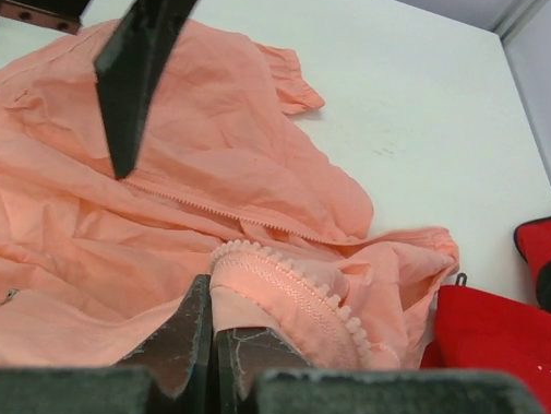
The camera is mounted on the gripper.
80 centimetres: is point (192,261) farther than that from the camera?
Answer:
No
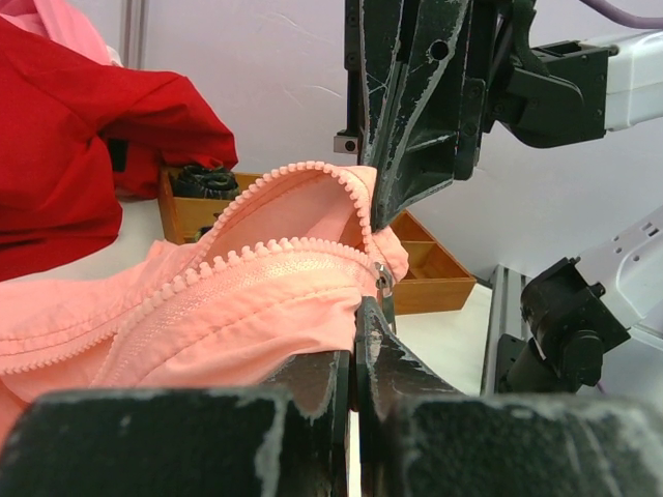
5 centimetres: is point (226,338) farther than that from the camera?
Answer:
Yes
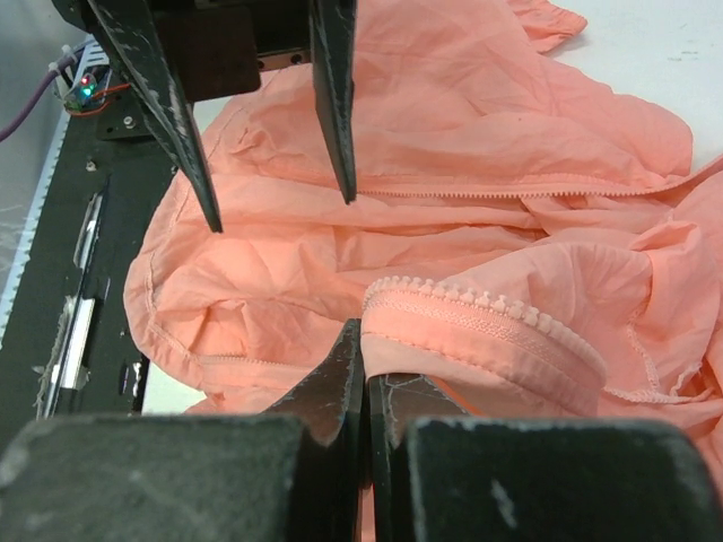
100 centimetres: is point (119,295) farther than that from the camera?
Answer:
No
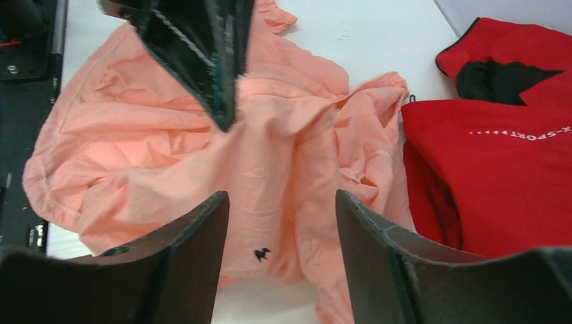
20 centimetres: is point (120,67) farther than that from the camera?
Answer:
Yes
